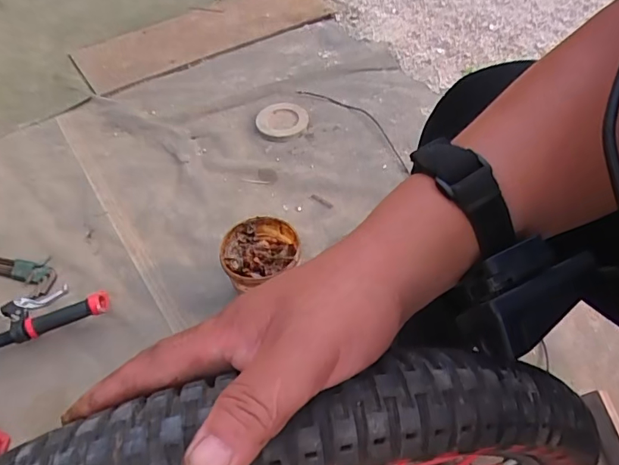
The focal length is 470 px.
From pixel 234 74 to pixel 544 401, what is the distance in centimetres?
122.9

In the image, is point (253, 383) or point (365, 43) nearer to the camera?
point (253, 383)

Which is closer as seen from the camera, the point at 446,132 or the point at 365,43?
the point at 446,132

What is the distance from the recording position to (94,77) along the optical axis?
4.197 feet

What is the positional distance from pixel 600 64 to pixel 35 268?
912 millimetres

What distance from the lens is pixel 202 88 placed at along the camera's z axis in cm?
123.3

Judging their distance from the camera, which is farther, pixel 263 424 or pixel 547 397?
pixel 547 397

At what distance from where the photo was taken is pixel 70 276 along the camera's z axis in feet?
2.828

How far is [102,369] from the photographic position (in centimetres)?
77.3

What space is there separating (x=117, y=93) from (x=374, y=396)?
1.247 meters

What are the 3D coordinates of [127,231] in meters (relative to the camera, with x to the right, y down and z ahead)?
(-0.361, -0.001, 0.931)

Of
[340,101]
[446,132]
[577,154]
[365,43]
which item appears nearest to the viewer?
[577,154]

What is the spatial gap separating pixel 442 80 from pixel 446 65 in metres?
0.060

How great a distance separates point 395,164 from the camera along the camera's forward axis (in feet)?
3.312

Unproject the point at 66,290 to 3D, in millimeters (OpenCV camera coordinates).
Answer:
(-407, 98, 785)

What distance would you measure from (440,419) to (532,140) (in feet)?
0.477

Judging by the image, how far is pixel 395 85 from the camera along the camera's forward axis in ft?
3.953

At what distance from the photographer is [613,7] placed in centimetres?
25.8

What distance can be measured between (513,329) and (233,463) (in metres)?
0.136

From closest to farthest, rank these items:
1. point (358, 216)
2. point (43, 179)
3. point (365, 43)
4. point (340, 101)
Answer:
point (358, 216) → point (43, 179) → point (340, 101) → point (365, 43)

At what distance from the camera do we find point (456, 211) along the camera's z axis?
0.222 m

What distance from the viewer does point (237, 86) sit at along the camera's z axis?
1276 millimetres

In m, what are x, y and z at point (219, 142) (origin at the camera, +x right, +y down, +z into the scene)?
(-0.209, -0.207, 1.101)
